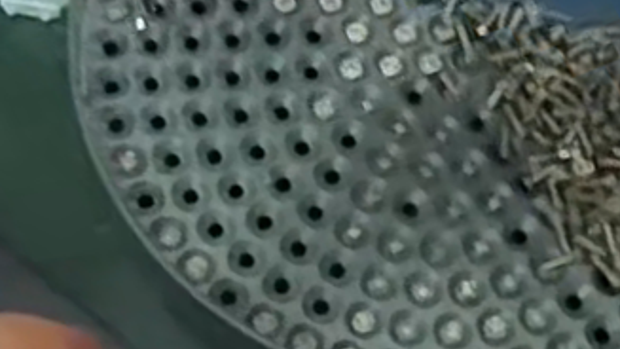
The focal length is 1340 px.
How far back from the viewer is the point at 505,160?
21.7 cm

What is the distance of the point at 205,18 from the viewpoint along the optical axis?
8.73 inches

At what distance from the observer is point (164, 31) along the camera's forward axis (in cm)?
22.0

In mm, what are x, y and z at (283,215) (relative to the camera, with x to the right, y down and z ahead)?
(-4, 6, 211)

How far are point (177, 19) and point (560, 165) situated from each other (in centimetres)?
6.7

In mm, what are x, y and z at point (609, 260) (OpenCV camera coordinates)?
(47, 13, 211)

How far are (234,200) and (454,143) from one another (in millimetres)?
37

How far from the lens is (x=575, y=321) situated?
0.688 feet

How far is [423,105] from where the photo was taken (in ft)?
0.719

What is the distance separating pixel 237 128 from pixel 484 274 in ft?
0.149

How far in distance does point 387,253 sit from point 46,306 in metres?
0.053

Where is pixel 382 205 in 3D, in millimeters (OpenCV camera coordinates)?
(11, 5, 213)

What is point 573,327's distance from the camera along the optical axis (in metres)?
0.209

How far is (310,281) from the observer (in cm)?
20.7

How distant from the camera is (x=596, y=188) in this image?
21.3cm

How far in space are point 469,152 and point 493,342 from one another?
0.101 ft

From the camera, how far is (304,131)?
0.709ft
